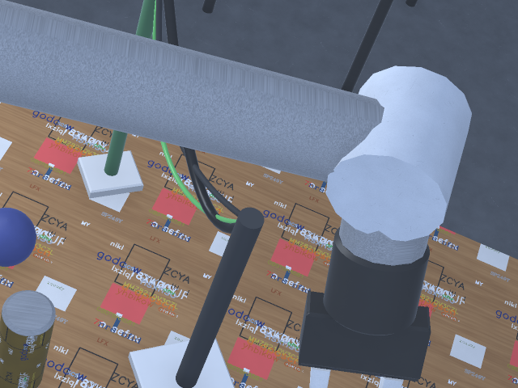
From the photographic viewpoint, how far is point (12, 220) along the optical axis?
135.9cm

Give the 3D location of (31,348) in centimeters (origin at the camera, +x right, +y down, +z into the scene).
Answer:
(-22.7, 15.5, 122.8)

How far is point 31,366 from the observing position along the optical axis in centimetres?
125.9

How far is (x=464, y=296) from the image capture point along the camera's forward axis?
5.034ft

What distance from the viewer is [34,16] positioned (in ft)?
2.419

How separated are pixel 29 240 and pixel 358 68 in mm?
1510

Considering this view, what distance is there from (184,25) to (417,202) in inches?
82.76

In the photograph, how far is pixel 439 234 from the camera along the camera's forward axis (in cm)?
158.6

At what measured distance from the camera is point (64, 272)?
141.3 centimetres

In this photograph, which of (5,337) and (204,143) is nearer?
(204,143)

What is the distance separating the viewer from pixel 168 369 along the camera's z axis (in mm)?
1353

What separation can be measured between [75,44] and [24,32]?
0.031 meters

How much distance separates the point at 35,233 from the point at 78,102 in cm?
66.2

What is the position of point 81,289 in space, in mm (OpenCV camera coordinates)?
(-204, 110, 1405)

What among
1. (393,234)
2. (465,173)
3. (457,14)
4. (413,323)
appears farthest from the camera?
(457,14)

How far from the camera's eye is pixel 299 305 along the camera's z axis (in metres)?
1.465

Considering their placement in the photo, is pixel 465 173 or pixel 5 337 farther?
pixel 465 173
